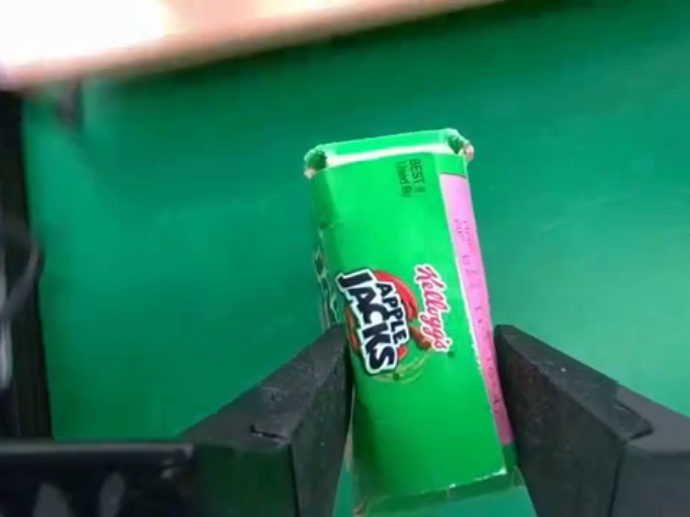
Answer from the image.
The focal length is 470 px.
[INFO] measured depth of the green cereal box at column 408, row 323: 9 cm
[INFO] the surface at column 15, row 272 range from camera: 23 cm
[INFO] the surface at column 167, row 138 depth (from camera): 25 cm
[INFO] camera depth of the surface at column 176, row 32: 21 cm
